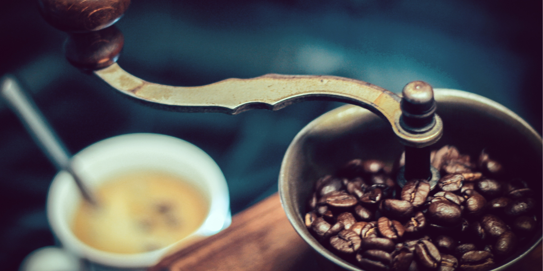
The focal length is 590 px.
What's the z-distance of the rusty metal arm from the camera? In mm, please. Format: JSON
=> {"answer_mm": 180}
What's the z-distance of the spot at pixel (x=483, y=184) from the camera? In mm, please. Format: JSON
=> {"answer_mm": 190}
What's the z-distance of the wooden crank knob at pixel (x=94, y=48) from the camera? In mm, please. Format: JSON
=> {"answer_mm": 188}
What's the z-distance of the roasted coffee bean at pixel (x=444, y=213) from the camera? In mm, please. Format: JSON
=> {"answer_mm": 174}
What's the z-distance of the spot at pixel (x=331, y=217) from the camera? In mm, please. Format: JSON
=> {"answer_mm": 193}
